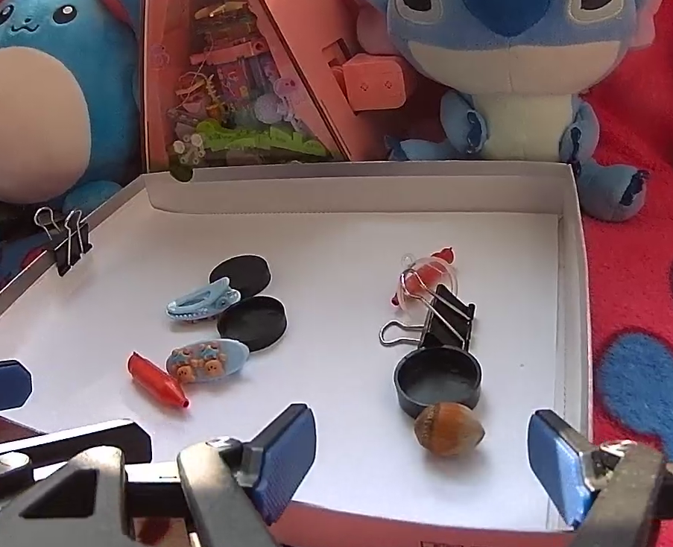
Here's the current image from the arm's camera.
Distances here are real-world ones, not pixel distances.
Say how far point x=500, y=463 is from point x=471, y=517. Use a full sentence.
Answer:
Between point x=500, y=463 and point x=471, y=517, the distance is 0.9 in.
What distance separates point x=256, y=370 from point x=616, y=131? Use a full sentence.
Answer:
The distance separating point x=256, y=370 and point x=616, y=131 is roughly 11.5 in.
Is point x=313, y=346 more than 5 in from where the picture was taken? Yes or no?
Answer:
yes
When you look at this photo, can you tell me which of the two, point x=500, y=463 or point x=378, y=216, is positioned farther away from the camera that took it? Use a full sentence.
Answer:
Of point x=500, y=463 and point x=378, y=216, the one with the larger depth is point x=378, y=216.
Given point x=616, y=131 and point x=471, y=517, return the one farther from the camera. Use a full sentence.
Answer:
Comparing point x=471, y=517 and point x=616, y=131, the more distant object is point x=616, y=131.
